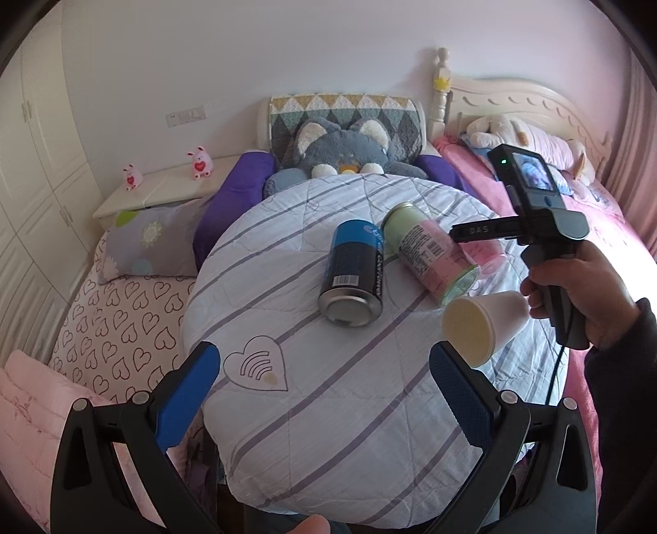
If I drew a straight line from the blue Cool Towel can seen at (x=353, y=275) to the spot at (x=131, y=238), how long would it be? Best guess: 109.8cm.
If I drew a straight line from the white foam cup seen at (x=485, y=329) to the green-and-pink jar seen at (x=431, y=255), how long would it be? Best guess: 10.9cm.
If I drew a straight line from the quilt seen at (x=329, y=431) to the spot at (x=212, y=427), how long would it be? Best guess: 12.2cm.
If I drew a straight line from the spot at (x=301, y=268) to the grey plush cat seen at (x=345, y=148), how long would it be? Best guess: 72.7cm.
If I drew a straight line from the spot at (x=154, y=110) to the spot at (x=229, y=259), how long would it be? Best guess: 136.1cm.
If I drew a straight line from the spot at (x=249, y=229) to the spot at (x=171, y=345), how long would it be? Best guess: 58.5cm.
